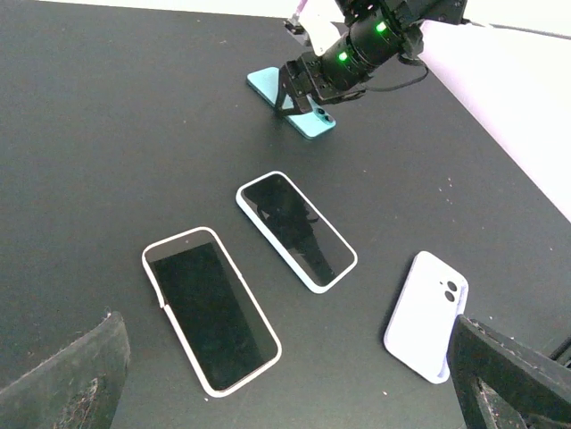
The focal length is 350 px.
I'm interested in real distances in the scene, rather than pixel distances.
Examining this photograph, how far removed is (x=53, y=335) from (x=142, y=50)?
39.6 centimetres

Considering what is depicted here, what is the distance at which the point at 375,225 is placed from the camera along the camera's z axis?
46.0 cm

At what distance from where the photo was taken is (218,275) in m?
0.337

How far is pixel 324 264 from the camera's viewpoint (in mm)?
387

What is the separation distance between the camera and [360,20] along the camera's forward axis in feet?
1.243

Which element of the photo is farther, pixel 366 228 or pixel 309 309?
pixel 366 228

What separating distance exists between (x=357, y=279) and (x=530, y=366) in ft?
1.123

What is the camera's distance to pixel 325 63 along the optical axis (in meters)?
0.430

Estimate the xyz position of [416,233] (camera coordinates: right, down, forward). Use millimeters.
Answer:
(177, 22, 478)

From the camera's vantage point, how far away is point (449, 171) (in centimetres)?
58.9

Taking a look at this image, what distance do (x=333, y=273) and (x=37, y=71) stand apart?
41.8cm

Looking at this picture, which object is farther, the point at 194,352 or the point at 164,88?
the point at 164,88

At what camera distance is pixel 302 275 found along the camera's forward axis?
37.1 cm

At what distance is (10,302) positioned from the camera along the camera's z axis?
0.277 m

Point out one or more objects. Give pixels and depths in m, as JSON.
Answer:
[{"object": "teal phone", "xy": [266, 82], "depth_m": 0.538}, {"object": "lavender phone case", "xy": [427, 315], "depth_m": 0.406}]

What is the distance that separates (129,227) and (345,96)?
311mm

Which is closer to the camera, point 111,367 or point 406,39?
point 111,367

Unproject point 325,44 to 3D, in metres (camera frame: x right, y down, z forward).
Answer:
(0.049, -0.219, 0.443)
